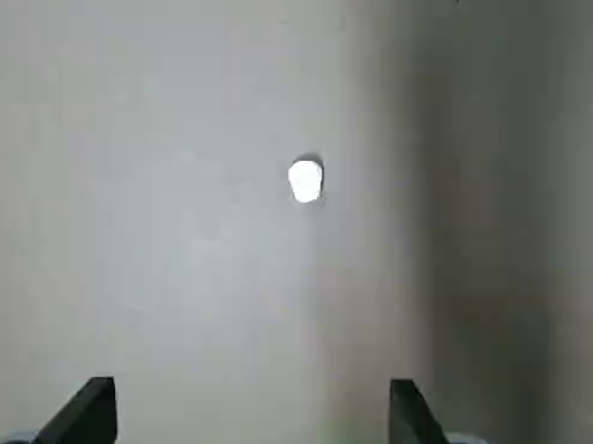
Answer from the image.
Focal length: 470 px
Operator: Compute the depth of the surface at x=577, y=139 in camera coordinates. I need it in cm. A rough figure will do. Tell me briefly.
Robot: 55 centimetres or so.
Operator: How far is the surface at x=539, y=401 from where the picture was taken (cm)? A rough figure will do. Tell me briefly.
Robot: Estimated at 63 centimetres.
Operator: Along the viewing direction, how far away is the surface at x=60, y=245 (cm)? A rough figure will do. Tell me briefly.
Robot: 59 centimetres or so.
